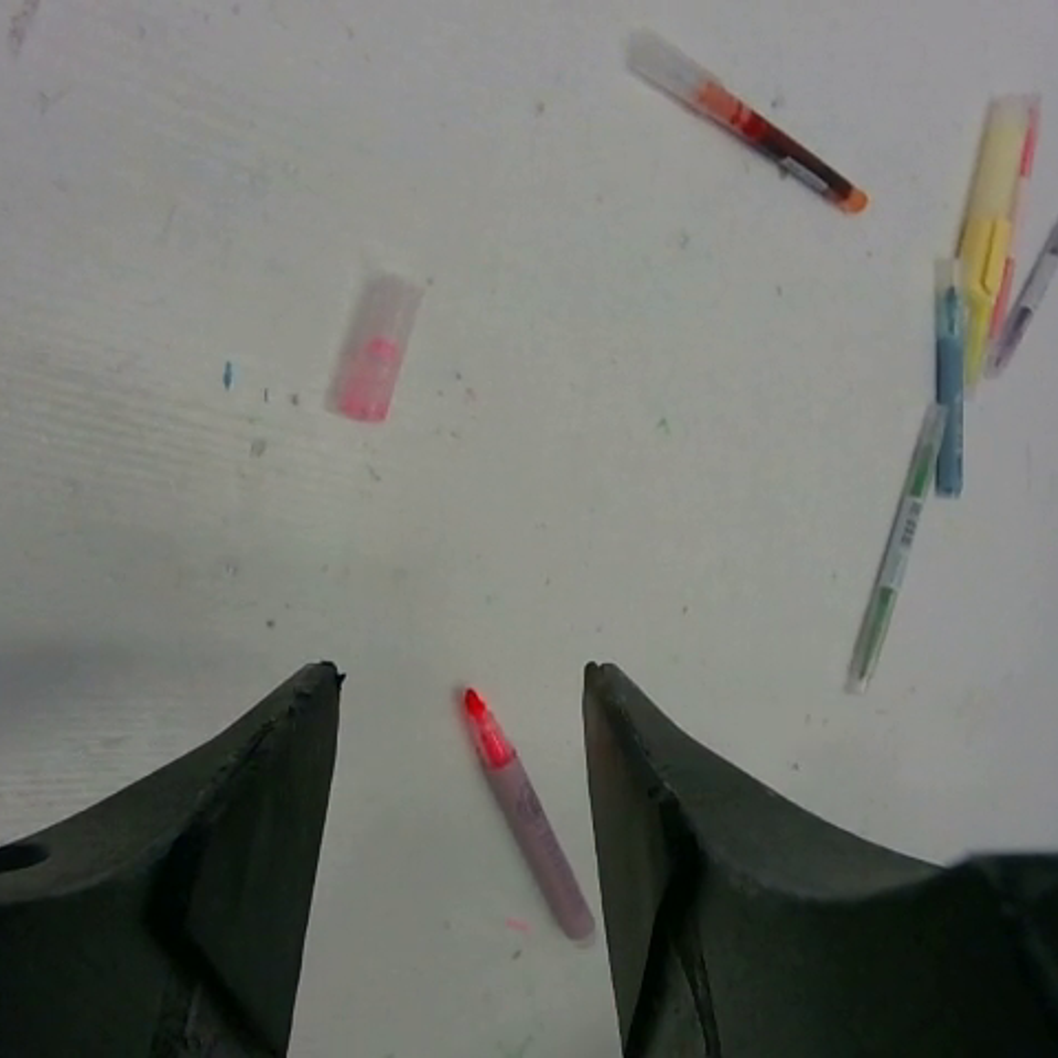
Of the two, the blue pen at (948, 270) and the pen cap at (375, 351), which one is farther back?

blue pen

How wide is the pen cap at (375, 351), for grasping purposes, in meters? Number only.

0.015

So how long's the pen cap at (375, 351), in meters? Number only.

0.042

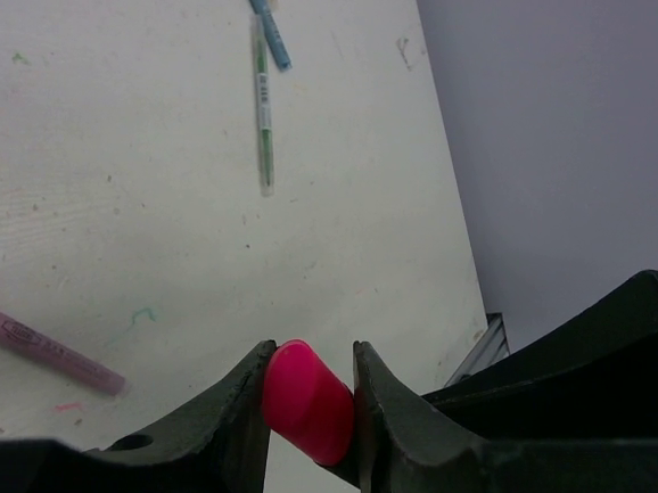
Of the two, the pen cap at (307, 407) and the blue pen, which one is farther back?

blue pen

